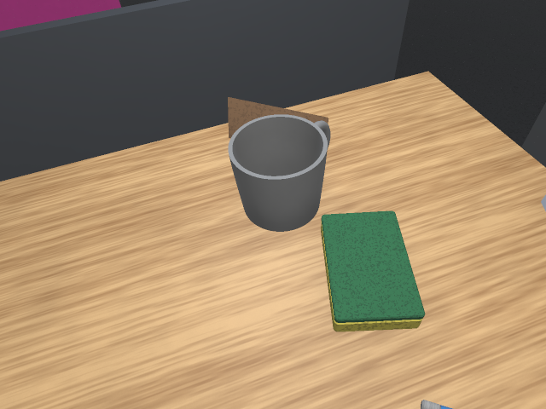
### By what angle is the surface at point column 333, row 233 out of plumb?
90°

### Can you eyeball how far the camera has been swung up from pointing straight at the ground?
41°

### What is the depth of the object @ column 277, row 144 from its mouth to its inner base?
3.0 in

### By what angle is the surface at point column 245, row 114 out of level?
75°

